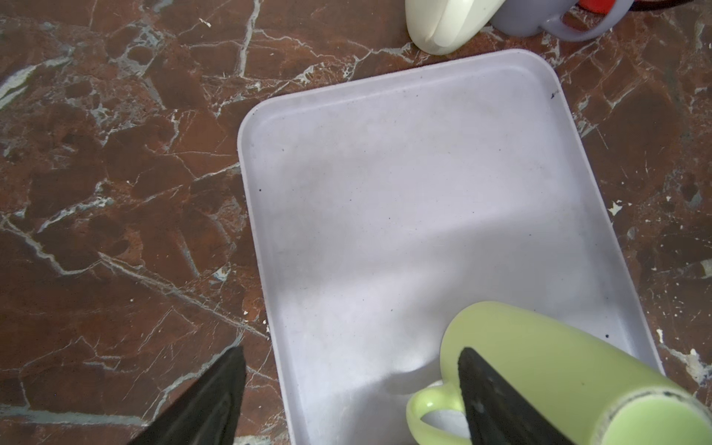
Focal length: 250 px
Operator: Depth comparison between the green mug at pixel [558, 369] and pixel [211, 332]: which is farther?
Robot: pixel [211, 332]
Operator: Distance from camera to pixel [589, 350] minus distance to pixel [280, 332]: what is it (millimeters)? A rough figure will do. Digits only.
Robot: -67
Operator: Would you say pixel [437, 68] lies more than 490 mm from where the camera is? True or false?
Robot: false
